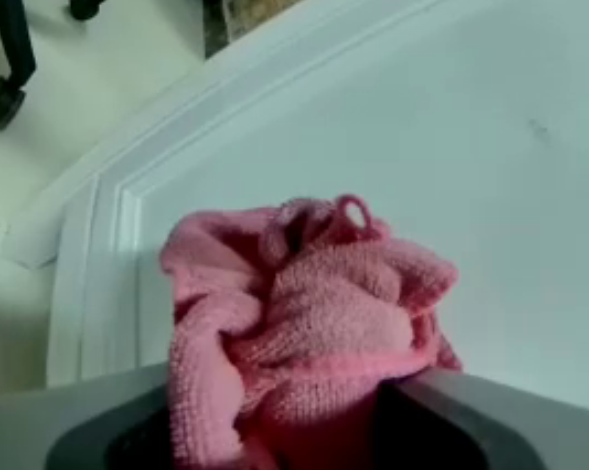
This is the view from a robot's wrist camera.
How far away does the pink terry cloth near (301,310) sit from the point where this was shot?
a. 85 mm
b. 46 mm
a
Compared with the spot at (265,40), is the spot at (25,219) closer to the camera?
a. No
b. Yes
a
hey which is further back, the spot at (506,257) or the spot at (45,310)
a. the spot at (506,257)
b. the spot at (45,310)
b
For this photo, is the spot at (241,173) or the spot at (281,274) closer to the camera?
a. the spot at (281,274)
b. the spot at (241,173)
a
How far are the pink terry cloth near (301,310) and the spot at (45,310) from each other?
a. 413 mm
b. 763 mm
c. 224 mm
a
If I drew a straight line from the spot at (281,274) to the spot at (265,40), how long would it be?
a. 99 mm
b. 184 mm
b
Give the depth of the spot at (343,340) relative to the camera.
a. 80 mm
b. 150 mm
a
